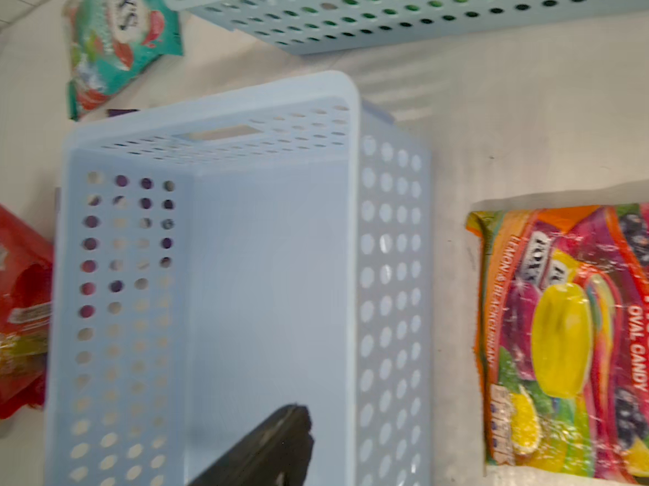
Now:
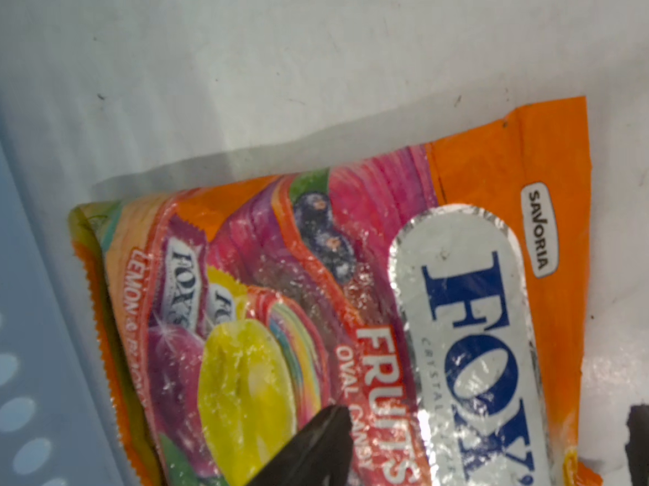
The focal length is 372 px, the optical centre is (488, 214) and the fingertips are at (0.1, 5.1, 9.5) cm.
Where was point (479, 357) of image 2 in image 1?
out of view
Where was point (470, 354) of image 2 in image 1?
out of view
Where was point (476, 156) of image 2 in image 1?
out of view
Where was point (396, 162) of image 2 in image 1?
out of view
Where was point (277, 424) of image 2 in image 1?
[579, 352]
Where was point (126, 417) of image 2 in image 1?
[480, 333]
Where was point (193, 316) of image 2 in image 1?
[538, 277]
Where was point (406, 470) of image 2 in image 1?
out of view
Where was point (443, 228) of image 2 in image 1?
out of view
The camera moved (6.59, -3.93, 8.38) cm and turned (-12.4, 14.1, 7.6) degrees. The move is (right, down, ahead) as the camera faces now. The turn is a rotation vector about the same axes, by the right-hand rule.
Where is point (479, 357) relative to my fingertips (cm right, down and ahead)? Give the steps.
In image 1: out of view, so can't triangulate
Depth ≈ 9.6 cm
Right of the camera ≈ -0.2 cm
Down from the camera ≈ 3.4 cm
Offset = (right, down, depth) - fingertips = (-0.2, 3.4, 9.6) - (0.1, 5.1, 9.5) = (-0.3, -1.7, 0.1) cm
Between the fingers? maybe
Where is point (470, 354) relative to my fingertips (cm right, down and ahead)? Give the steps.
In image 1: out of view, so can't triangulate
Depth ≈ 9.6 cm
Right of the camera ≈ -0.5 cm
Down from the camera ≈ 3.4 cm
Offset = (right, down, depth) - fingertips = (-0.5, 3.4, 9.6) - (0.1, 5.1, 9.5) = (-0.6, -1.7, 0.1) cm
Between the fingers? maybe
